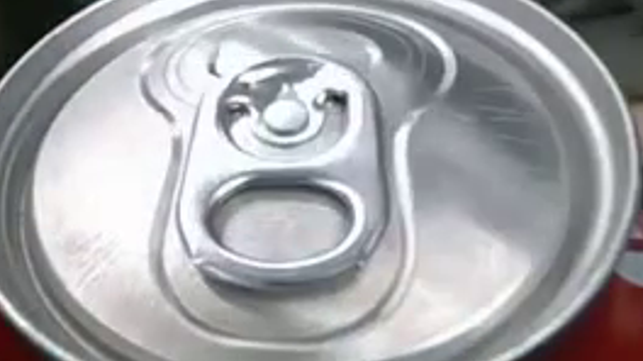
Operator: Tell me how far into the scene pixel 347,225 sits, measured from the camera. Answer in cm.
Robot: 7.1
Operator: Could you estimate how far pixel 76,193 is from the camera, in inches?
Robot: 2.9
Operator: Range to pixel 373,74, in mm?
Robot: 81
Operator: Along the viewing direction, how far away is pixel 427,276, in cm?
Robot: 6.9
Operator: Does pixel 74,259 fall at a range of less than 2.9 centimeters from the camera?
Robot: No
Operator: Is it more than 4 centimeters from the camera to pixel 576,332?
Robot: Yes
